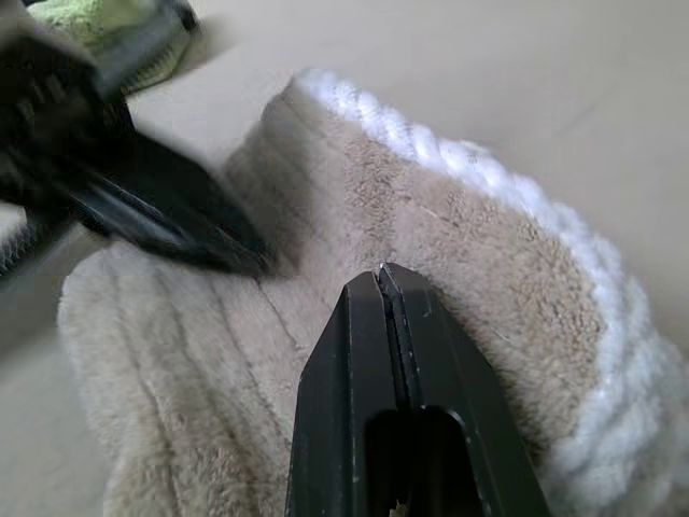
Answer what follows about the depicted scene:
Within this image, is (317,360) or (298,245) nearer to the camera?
(317,360)

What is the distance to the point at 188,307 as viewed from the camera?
11.1 cm

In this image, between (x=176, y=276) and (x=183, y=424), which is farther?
(x=176, y=276)

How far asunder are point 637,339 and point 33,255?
0.149 metres

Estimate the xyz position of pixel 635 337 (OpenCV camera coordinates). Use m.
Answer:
(0.050, 0.013, 0.071)

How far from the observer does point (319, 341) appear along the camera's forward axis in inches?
2.87

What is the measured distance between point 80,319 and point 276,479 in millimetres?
74

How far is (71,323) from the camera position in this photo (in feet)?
0.373

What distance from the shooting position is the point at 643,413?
0.066 m

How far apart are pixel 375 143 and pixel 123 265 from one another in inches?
3.19

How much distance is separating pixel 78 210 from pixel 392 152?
0.092 m

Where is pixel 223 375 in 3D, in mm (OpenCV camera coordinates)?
(-27, 27, 96)

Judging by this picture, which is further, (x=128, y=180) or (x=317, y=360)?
(x=128, y=180)

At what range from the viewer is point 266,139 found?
0.133 m

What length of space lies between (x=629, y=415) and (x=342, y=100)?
0.346ft

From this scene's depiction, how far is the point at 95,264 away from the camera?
0.409ft

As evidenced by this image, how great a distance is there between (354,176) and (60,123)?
83mm

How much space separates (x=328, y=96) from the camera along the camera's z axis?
0.427ft

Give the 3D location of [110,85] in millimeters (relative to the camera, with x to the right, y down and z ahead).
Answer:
(-67, -50, 122)

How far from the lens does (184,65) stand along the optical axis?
0.347 meters

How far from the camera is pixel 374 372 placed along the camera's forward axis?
6.3 cm
